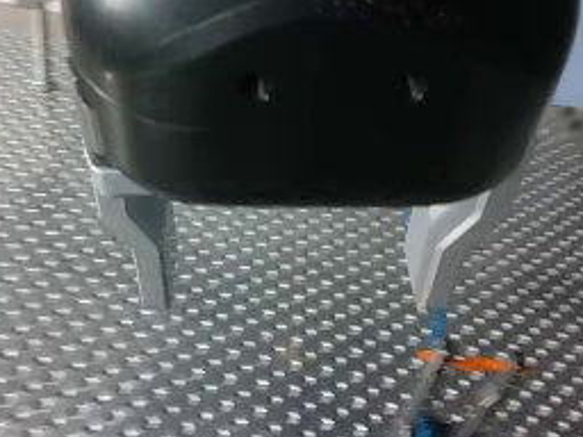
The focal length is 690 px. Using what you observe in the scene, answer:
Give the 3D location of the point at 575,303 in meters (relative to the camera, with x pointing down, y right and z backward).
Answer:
(0.065, 0.212, -0.535)

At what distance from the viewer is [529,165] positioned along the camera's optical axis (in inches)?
27.05

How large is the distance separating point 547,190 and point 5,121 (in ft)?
1.596

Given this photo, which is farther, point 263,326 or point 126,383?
point 263,326

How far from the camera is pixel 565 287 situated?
548 millimetres

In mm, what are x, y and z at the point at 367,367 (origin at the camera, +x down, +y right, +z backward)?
(97, 49, -449)

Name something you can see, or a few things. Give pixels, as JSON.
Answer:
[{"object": "clip", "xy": [452, 365]}]

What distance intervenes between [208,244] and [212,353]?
10.4 centimetres

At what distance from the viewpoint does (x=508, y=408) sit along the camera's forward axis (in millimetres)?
441

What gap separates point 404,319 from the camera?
19.21 inches

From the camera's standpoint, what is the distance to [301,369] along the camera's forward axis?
432 mm

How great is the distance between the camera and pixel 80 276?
45.8cm

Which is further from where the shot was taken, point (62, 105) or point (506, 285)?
point (62, 105)

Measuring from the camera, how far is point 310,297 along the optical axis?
0.485 m

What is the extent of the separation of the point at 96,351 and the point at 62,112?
0.898 ft

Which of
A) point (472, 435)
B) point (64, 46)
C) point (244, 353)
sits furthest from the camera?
point (64, 46)

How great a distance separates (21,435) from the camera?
359 mm

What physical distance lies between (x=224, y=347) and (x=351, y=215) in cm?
18.4
